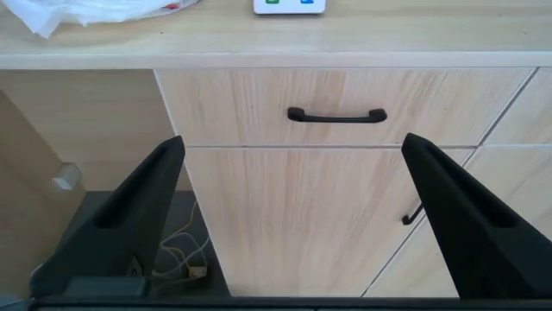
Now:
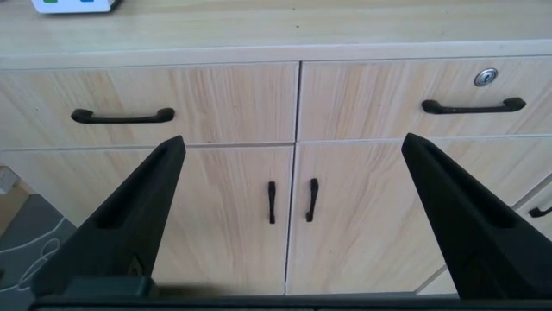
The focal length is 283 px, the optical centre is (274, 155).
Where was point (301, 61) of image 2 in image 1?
[538, 67]
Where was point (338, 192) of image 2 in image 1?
hidden
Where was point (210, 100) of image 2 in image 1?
[428, 102]
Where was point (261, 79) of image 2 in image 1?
[491, 83]
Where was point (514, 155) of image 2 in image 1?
out of view
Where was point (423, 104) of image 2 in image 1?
out of view
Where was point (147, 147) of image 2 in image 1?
[334, 146]
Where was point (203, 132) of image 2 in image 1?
[397, 133]
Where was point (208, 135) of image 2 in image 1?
[400, 135]
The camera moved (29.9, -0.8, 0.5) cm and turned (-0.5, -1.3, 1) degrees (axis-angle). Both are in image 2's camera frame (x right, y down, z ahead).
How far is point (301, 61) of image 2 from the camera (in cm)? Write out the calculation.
In image 1: (538, 67)
Lens distortion: small
Without the rotation = (538, 67) rotated by (0.5, 1.3, -1) degrees = (549, 58)
Disparity in x = 549 − 301 = 248 px
Pixels from centre = 549 − 274 = 275 px
Depth = (focal length × move right − pixels from centre × move ahead) / disparity = (283 × 29.9 − 275 × 0.5) / 248 = (8461.7 − 137.5) / 248 = 8324.2 / 248 = 33.6 cm
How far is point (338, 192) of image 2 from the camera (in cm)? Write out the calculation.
In image 1: hidden, so can't triangulate
Depth by eye ≈ 57.7 cm
